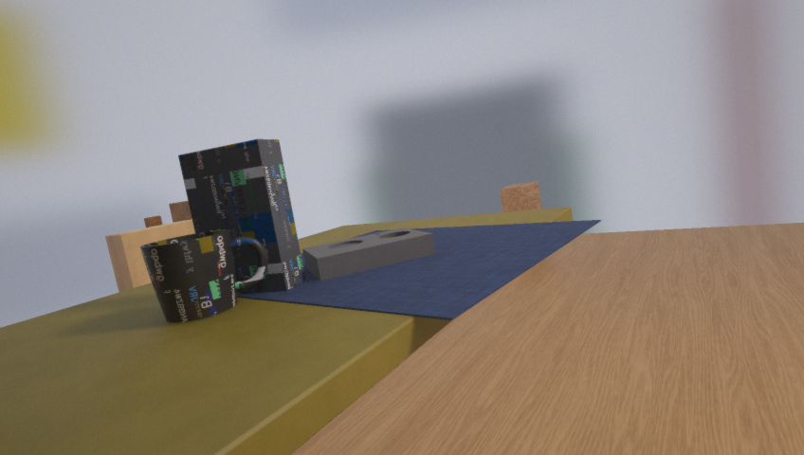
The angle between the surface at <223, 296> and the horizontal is 83 deg.
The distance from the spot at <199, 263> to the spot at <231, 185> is 10.8 centimetres.
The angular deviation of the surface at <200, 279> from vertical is 6 deg.
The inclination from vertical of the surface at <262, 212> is 0 deg.
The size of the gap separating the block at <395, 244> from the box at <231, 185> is 1.5 centimetres.
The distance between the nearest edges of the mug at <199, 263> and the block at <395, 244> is 6.1 centimetres.
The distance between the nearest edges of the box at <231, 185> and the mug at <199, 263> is 1.2 centimetres.
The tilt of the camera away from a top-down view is 83 deg.
